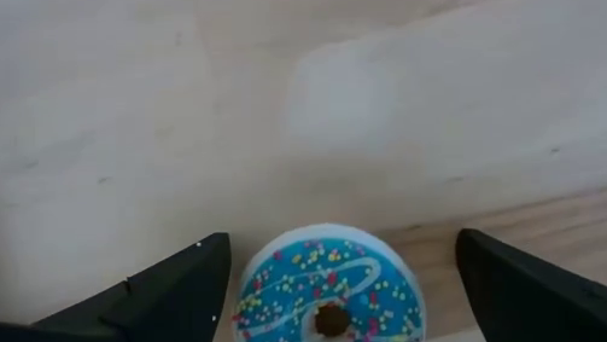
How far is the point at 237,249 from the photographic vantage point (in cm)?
10.0

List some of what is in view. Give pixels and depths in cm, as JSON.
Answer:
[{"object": "tiny blue-iced donut", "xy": [327, 318], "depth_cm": 8.4}]

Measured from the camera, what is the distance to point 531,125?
0.091 metres

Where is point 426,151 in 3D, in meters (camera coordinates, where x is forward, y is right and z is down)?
(0.094, 0.030, -0.005)

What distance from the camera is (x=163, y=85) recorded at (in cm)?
9.8

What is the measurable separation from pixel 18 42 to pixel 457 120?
4.35 inches

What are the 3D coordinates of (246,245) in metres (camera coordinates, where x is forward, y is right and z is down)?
(0.100, -0.014, 0.019)

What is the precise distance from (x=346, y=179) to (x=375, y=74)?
0.026m

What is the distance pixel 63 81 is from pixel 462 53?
9.8 cm

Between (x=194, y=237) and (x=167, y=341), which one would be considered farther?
(x=194, y=237)

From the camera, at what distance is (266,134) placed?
97 millimetres

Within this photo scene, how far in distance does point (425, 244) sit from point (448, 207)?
0.035 feet

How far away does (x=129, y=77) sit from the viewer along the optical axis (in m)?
0.099

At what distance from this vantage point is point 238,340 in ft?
0.277

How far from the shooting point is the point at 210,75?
0.097 meters

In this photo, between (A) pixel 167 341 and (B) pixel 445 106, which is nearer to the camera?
(A) pixel 167 341

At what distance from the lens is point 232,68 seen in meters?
0.096

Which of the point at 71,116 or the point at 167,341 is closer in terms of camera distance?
the point at 167,341
